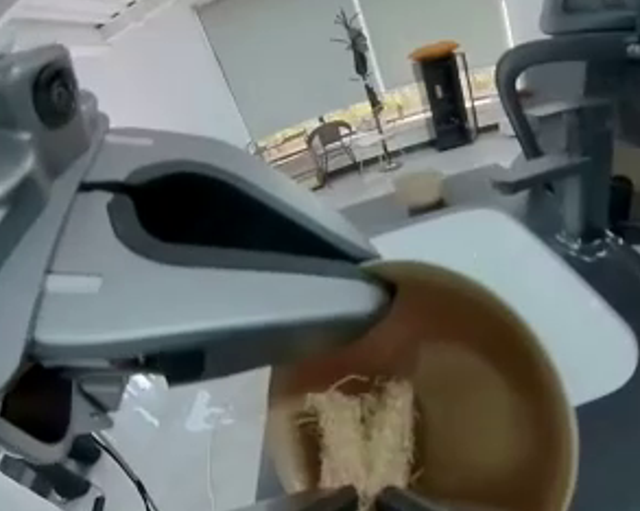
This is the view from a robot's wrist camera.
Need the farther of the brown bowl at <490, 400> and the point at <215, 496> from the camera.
The point at <215, 496>
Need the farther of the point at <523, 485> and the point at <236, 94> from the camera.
The point at <236, 94>
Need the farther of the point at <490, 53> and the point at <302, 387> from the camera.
The point at <490, 53>
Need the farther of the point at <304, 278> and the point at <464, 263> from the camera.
The point at <464, 263>
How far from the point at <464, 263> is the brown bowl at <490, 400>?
36 centimeters
